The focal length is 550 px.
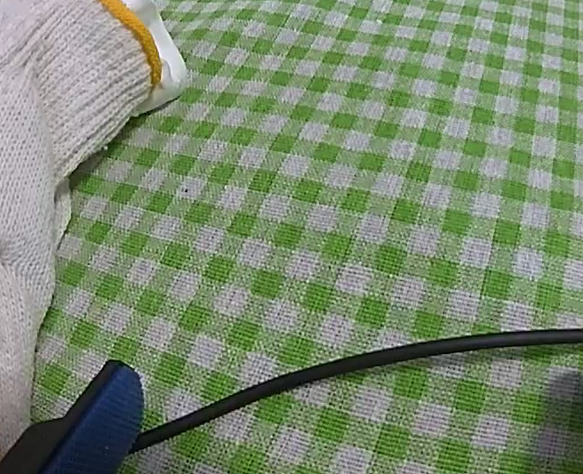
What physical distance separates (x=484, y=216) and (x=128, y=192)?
99 millimetres

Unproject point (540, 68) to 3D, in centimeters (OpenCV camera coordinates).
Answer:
(8.2, -5.6, 16.2)

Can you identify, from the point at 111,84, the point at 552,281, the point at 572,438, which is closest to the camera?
the point at 572,438

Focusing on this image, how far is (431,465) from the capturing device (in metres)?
0.102

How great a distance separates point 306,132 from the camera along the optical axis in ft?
0.515

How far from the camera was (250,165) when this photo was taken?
0.153 meters

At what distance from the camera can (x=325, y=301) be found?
0.126m

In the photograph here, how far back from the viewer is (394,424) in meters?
0.108

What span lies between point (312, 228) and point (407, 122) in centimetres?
4.5

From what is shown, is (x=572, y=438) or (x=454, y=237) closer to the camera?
(x=572, y=438)

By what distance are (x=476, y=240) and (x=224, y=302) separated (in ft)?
0.207

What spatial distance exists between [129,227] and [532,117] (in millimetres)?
121

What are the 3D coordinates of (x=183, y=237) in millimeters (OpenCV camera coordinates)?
(-28, 0, 142)

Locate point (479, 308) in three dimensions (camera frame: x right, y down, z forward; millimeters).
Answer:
(43, 17, 119)

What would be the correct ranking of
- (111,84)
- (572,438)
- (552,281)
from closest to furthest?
(572,438), (552,281), (111,84)

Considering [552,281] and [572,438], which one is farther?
[552,281]

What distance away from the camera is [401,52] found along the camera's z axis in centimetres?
17.3

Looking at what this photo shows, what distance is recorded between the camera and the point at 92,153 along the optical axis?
0.494 ft

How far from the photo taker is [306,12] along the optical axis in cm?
19.3

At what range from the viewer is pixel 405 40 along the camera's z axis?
0.579 feet

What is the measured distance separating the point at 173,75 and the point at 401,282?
3.90 inches

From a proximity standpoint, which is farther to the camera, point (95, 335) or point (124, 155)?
point (124, 155)

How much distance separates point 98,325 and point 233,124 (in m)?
0.072
